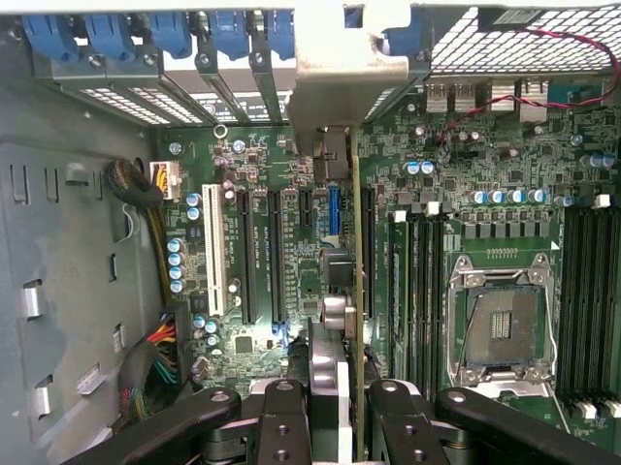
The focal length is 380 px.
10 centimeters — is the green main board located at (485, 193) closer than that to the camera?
nope
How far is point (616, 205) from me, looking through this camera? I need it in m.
0.252 meters
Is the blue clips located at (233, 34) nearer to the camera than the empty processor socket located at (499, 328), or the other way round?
the blue clips
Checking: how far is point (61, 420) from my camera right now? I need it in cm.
15.3 centimeters
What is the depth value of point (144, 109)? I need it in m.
0.195 meters
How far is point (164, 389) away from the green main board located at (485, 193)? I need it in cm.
24.2 centimeters
